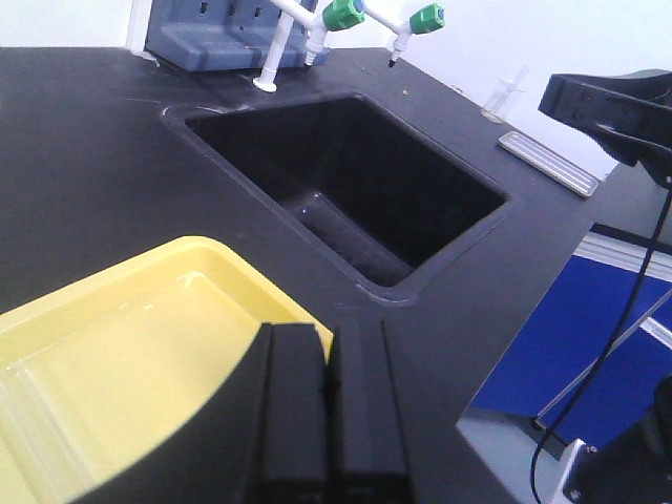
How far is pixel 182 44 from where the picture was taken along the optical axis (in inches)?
32.94

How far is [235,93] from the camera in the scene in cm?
88.2

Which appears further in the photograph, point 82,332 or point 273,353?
point 82,332

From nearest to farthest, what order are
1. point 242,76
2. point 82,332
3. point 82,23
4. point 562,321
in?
point 82,332 < point 82,23 < point 242,76 < point 562,321

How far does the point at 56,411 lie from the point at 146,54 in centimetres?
65.8

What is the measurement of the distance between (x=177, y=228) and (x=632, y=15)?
1.138m

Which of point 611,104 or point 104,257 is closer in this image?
point 611,104

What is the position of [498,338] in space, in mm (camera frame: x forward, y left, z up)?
(632, -211, -130)

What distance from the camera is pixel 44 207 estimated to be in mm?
514

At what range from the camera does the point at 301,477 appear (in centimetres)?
7.5

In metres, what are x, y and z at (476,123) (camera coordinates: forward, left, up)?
(1.272, -0.373, 0.264)

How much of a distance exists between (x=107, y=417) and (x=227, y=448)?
347 millimetres

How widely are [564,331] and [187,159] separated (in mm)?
1076

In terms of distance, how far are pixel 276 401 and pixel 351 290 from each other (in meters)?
0.509

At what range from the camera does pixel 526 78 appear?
132.9 centimetres

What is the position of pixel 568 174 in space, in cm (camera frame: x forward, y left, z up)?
(119.9, -56.3, 13.0)

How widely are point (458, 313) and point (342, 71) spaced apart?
735 millimetres

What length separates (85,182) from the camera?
22.29 inches

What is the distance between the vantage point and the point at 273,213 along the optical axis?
2.156ft

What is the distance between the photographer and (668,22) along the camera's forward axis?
112.4cm

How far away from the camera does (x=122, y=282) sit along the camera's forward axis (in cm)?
43.9

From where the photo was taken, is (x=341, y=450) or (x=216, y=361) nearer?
(x=341, y=450)

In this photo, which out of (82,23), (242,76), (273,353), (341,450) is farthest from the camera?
(242,76)
